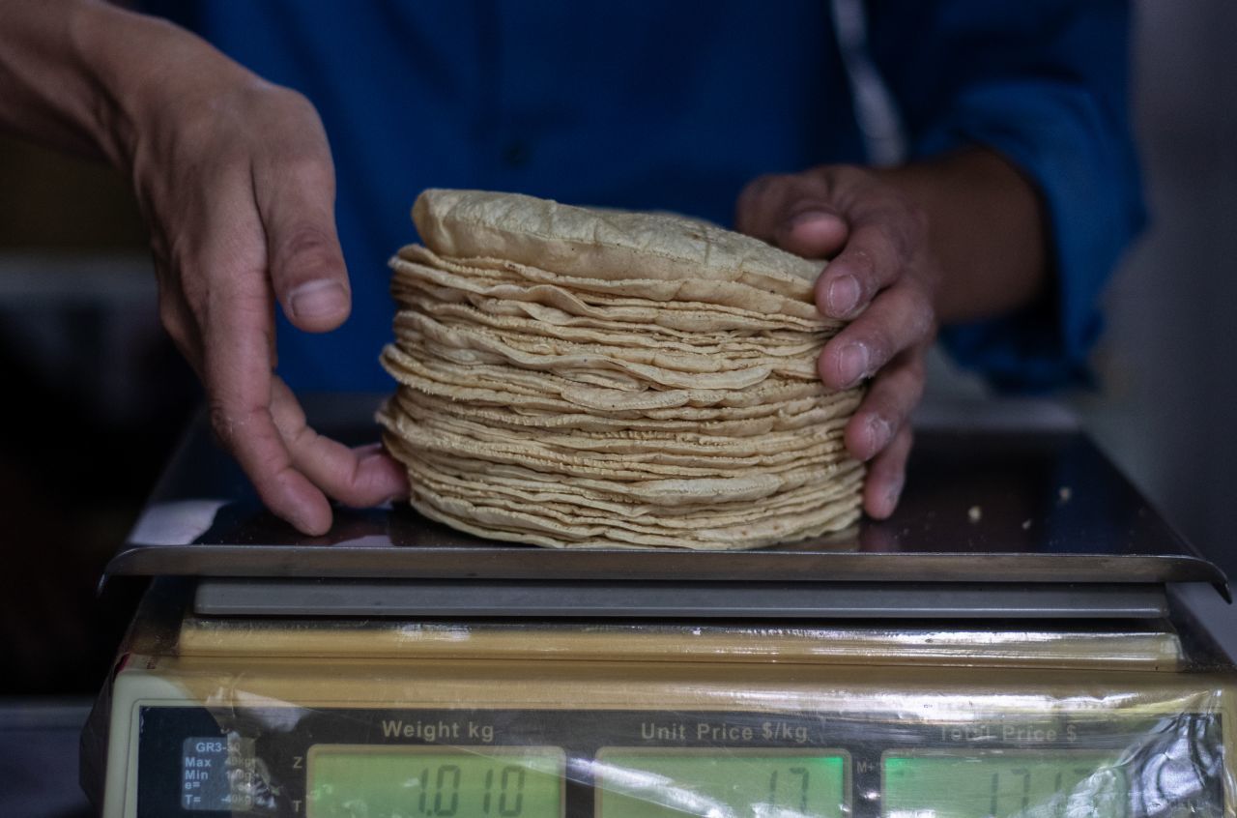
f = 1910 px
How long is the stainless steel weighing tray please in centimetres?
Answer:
33.7
